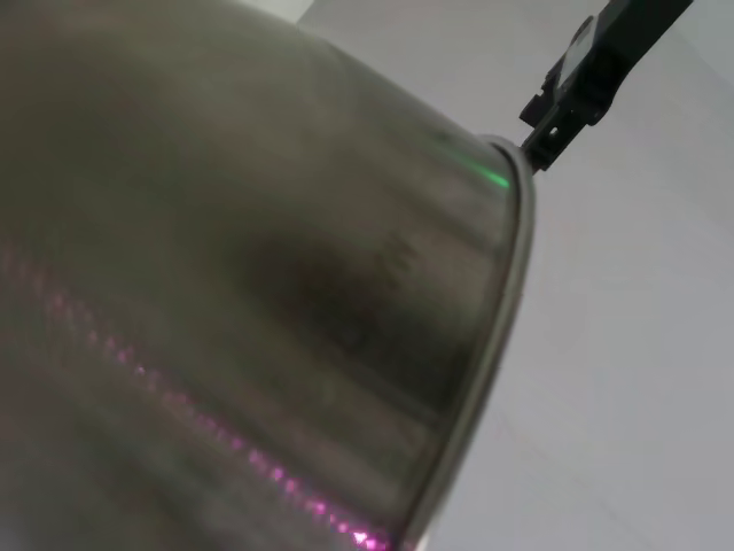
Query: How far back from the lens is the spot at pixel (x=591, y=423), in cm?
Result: 64.9 cm
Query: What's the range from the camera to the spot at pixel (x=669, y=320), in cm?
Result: 69.1 cm
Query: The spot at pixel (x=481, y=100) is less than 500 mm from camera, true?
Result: no
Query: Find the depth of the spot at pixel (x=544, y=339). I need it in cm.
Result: 66.9 cm
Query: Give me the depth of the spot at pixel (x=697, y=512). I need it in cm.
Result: 63.6 cm
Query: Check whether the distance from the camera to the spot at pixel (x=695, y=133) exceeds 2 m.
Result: no
